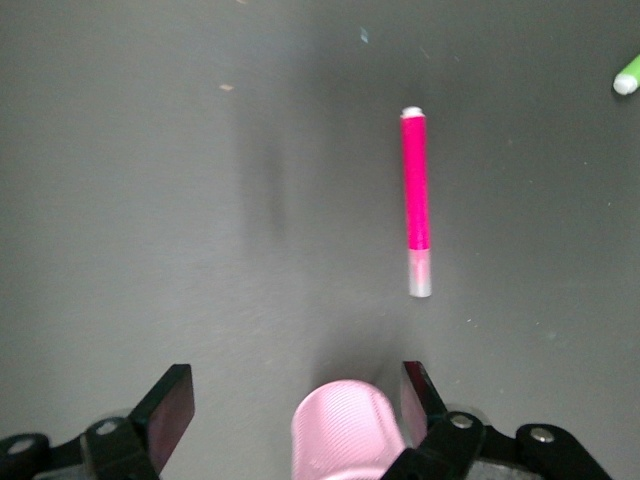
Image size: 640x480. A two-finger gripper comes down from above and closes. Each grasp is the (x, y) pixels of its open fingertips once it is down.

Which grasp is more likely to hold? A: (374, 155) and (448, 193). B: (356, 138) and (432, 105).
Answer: A

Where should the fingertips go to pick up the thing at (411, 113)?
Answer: [[390, 208], [439, 202]]

